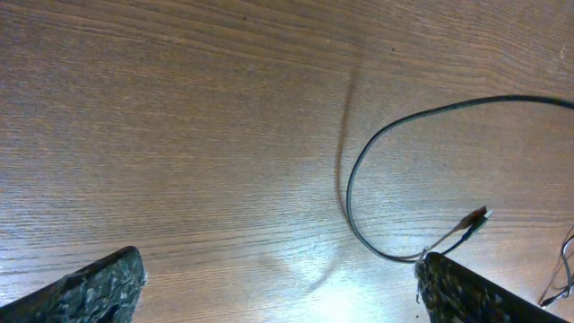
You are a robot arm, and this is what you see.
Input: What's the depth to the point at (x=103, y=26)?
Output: Measured from the camera, the point at (x=103, y=26) is 6.7 in away.
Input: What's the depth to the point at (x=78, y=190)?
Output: Measured from the camera, the point at (x=78, y=190) is 7.7 in away.
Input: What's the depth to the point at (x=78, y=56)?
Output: Measured from the camera, the point at (x=78, y=56) is 6.8 in away.
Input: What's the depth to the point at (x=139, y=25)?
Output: Measured from the camera, the point at (x=139, y=25) is 7.0 in away.
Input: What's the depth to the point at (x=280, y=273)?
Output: Measured from the camera, the point at (x=280, y=273) is 11.0 in away.
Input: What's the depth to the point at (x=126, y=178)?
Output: Measured from the camera, the point at (x=126, y=178) is 8.0 in away.
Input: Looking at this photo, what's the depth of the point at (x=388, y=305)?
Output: The estimated depth of the point at (x=388, y=305) from the camera is 14.0 in.
